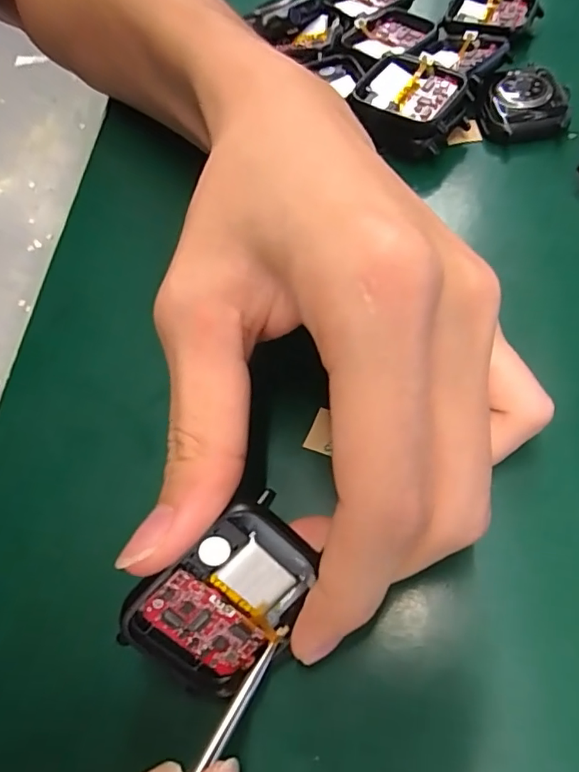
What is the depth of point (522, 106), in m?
0.218
